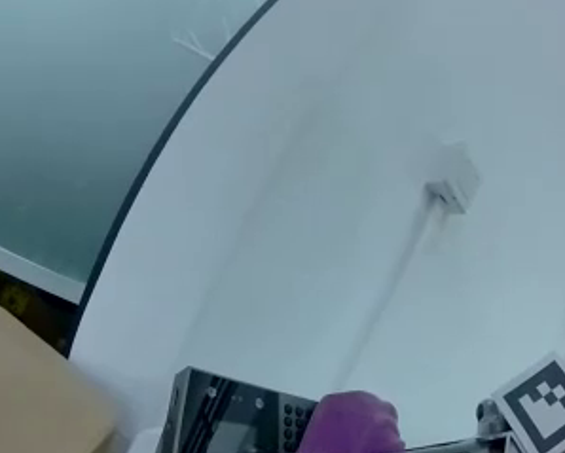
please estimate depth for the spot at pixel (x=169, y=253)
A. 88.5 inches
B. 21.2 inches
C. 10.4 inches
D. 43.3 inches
C
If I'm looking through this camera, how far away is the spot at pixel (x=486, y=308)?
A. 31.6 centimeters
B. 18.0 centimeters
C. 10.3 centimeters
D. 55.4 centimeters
D
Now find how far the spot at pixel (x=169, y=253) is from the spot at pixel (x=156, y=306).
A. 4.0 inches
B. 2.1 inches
B
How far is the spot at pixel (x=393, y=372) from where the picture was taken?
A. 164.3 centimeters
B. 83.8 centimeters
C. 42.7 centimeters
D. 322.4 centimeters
C
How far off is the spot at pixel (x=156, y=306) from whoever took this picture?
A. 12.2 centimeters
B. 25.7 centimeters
B
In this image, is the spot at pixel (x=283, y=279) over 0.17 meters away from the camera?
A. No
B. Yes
B
